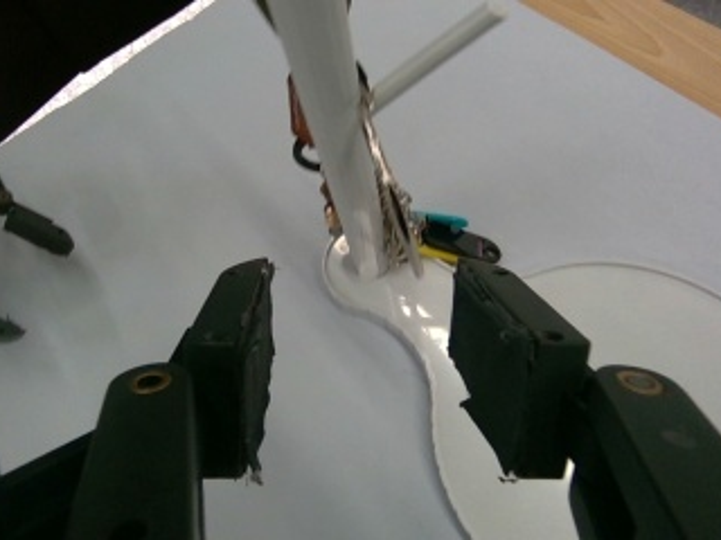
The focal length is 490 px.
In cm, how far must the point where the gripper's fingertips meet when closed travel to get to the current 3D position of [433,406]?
15.5

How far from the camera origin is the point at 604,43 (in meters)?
0.37

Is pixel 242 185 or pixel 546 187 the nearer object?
pixel 546 187

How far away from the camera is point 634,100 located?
319 millimetres

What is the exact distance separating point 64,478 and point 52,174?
37.8 centimetres

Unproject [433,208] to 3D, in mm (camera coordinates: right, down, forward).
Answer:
(44, -38, 307)

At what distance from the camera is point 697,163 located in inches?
11.66

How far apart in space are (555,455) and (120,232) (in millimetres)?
327

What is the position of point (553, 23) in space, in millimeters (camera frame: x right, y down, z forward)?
(133, -172, 351)

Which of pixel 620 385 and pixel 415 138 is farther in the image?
pixel 415 138

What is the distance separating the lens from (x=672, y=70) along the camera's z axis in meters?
0.35

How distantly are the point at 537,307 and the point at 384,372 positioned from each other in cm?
19.3

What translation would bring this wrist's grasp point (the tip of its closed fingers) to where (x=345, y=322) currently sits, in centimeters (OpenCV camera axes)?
(-0.9, 2.4, 17.1)

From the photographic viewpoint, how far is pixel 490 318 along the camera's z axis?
0.280ft

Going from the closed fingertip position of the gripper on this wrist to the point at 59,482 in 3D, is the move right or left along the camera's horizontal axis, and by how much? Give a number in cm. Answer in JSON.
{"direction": "left", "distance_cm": 3.7}

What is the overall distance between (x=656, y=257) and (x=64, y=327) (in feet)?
1.18

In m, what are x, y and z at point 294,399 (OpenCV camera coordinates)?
(-0.037, 0.072, 0.271)

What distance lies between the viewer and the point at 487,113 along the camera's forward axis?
32.9 cm

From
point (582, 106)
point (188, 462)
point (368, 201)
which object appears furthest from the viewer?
point (582, 106)

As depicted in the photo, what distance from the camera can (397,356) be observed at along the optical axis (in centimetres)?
27.3

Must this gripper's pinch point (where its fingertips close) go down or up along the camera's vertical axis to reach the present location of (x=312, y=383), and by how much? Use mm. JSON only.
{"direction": "down", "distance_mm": 57}

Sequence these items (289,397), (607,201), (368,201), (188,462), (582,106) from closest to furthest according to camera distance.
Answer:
(188,462) < (368,201) < (289,397) < (607,201) < (582,106)

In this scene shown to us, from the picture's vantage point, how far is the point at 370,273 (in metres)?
0.28

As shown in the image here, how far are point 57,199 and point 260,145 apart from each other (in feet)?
0.53

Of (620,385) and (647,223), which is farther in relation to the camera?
(647,223)

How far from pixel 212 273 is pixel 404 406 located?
14.5 centimetres

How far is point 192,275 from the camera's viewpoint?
1.018 feet
